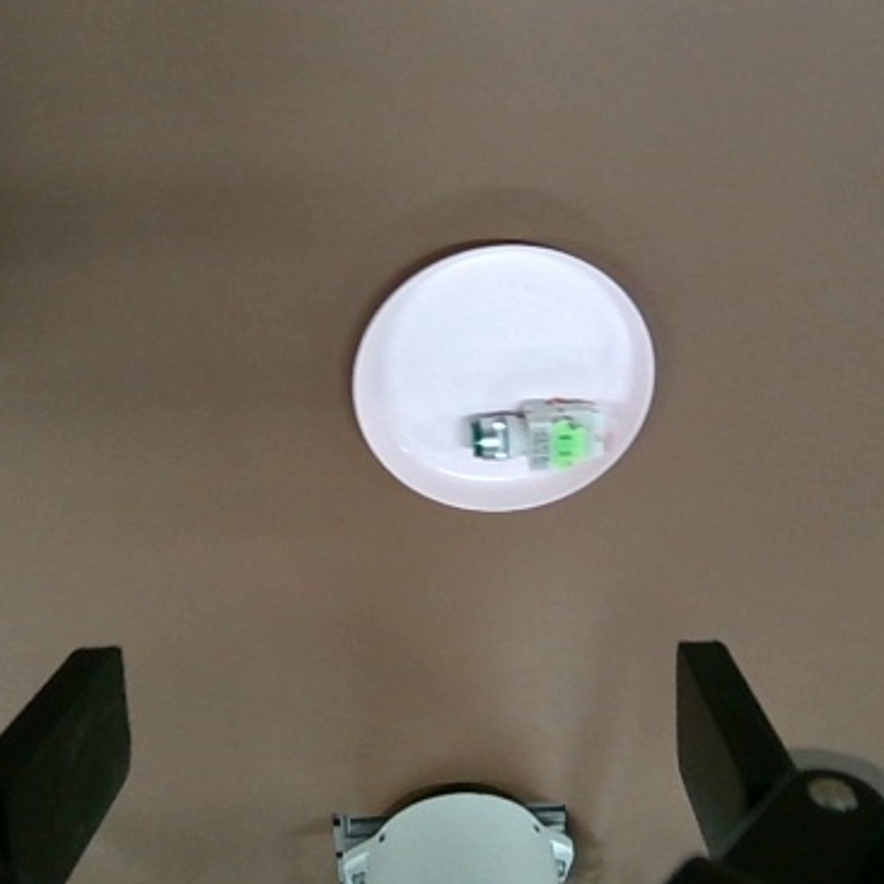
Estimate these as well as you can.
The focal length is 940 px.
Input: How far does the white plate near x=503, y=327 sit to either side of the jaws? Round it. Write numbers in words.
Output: Four centimetres to the right
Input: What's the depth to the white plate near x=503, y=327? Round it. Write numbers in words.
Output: Fifty-seven centimetres
